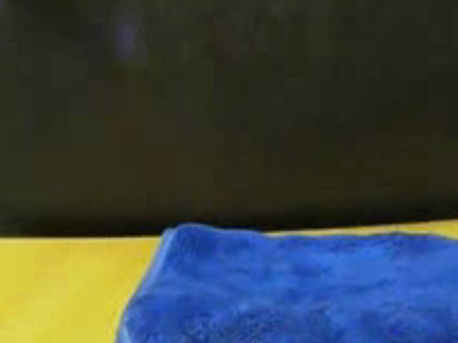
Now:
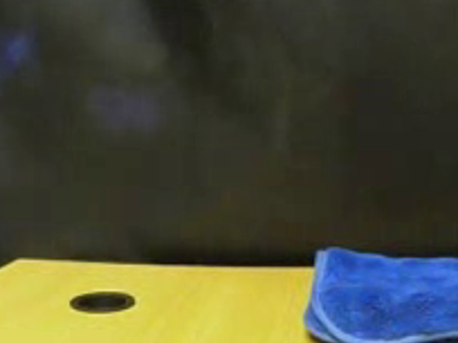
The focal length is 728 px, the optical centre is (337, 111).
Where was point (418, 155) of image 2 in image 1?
[313, 91]
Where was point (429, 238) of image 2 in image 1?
[344, 195]
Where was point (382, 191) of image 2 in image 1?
[271, 141]
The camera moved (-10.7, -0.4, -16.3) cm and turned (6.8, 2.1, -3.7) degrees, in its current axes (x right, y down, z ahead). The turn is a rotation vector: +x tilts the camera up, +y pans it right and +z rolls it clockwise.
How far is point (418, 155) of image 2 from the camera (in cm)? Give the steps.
In image 1: (313, 91)
Lens distortion: too large to triangulate
Estimated depth ≈ 64.6 cm
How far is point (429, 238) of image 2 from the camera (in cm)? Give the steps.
In image 1: (344, 195)
Lens distortion: too large to triangulate
Estimated depth ≈ 65.8 cm
